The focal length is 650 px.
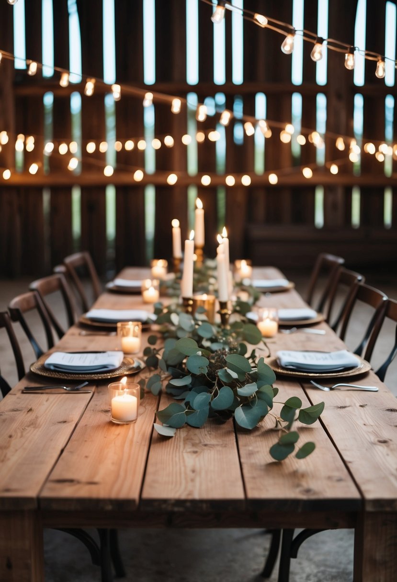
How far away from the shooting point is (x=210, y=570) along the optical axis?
7.02ft

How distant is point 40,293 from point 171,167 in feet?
17.9

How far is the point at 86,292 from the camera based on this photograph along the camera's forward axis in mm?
7312

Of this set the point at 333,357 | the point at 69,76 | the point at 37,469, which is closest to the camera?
the point at 37,469

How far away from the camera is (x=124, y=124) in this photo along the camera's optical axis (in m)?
8.16

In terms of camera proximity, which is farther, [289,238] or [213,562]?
[289,238]

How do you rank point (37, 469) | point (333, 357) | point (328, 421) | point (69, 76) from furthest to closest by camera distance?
point (69, 76) → point (333, 357) → point (328, 421) → point (37, 469)

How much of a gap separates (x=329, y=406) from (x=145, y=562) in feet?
3.07

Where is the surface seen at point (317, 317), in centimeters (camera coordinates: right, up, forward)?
(54, -12, 292)

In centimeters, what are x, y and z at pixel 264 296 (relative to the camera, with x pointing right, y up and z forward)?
(37, -3, 361)

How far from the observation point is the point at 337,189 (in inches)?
322

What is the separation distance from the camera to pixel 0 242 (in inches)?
323

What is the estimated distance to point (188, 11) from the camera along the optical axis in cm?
795

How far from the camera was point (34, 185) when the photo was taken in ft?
26.5

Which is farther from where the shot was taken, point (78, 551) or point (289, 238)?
point (289, 238)

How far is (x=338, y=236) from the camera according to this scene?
7.97 metres

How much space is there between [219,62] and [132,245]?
2536mm

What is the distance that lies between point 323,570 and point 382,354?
2725mm

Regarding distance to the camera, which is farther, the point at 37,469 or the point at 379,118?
the point at 379,118

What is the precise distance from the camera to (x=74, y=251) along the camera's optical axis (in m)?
8.34

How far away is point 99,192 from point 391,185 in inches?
146

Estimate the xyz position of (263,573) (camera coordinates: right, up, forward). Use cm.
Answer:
(21, -93, 213)

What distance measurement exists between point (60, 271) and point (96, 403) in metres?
1.84
